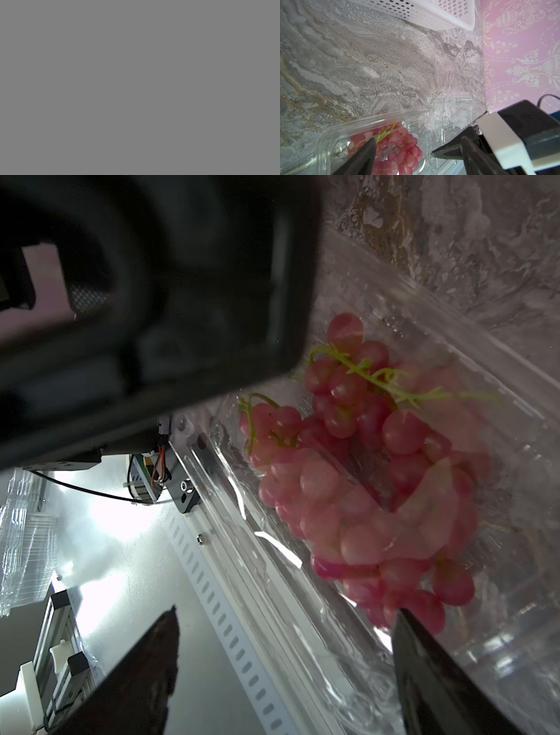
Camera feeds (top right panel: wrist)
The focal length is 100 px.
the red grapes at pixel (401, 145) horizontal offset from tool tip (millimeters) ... 33 to the left
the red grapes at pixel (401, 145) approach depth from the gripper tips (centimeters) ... 5.6
